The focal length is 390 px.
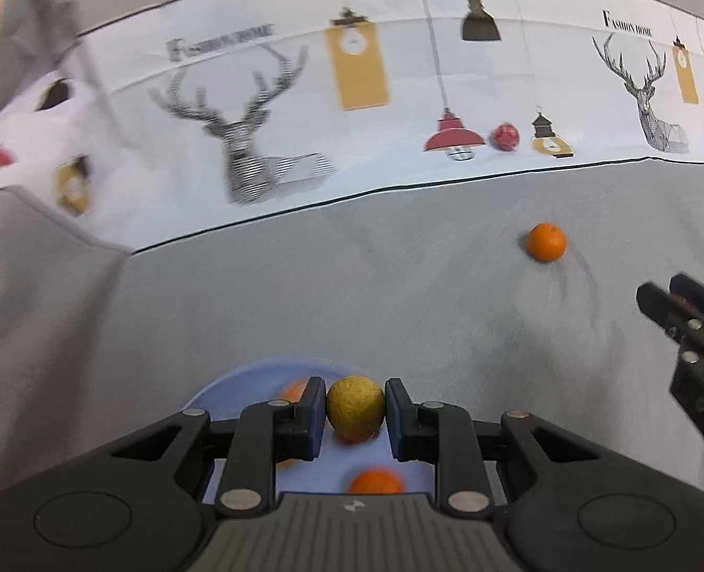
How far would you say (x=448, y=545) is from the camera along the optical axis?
1.89 inches

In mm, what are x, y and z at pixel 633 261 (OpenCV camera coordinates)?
(298, -27, 330)

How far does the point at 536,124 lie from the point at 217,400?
495 mm

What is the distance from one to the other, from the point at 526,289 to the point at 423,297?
0.316ft

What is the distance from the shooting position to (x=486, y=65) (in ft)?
1.376

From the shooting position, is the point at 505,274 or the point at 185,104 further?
the point at 185,104

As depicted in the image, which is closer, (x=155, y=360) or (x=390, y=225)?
(x=155, y=360)

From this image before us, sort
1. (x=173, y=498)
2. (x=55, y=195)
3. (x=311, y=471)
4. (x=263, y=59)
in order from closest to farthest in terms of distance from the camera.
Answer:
(x=173, y=498), (x=311, y=471), (x=55, y=195), (x=263, y=59)

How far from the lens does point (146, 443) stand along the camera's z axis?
7.8 centimetres

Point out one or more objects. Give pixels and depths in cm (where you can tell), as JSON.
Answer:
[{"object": "small red fruit", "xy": [505, 137], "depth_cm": 42.3}, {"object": "loose orange", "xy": [546, 241], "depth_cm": 32.9}, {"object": "yellow round fruit", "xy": [355, 408], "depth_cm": 12.6}, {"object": "printed white band", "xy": [394, 102]}, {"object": "pale blue plate", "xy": [243, 383], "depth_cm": 26.9}, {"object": "grey tablecloth", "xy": [316, 284], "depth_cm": 34.6}]

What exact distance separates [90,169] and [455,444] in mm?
460

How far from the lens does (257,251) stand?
0.373 metres

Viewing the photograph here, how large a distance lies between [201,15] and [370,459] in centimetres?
49.2

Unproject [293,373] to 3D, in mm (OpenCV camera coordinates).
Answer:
(-42, 63, 272)

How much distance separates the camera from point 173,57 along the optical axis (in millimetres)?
370

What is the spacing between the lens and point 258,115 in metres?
0.421

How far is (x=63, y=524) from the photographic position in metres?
0.041

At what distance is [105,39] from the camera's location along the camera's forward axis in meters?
0.326
